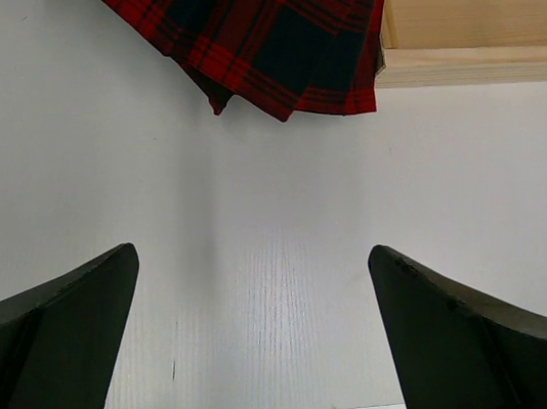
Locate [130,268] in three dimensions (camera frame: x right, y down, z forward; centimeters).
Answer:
(-5.0, 2.2, 13.7)

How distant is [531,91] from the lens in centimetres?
42.6

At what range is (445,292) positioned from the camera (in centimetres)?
9.6

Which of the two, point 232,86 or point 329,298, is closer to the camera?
point 232,86

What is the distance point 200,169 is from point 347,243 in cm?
14.7

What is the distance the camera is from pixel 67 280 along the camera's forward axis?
0.329 ft

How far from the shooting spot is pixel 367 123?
38.0 cm

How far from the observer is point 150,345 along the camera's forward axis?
12.47 inches

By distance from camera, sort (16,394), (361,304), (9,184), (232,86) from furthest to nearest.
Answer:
1. (361,304)
2. (9,184)
3. (232,86)
4. (16,394)

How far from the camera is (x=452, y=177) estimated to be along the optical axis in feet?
1.289

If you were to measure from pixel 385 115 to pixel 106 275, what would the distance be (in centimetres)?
33.1

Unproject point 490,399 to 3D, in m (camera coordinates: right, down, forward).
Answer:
(0.040, 0.036, 0.075)

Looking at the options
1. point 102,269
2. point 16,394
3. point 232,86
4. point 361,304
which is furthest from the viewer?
point 361,304

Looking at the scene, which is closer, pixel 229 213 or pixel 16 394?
pixel 16 394

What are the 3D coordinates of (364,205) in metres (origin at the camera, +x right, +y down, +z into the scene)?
(0.083, 0.000, 0.370)

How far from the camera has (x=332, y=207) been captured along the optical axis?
0.363 meters

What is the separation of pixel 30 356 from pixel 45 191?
275 millimetres

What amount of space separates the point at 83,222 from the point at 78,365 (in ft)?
0.801

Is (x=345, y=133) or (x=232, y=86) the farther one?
(x=345, y=133)

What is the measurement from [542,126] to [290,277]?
1.035ft

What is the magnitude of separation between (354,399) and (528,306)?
0.647ft

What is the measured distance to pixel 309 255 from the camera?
353 mm

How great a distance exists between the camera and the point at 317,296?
1.149ft
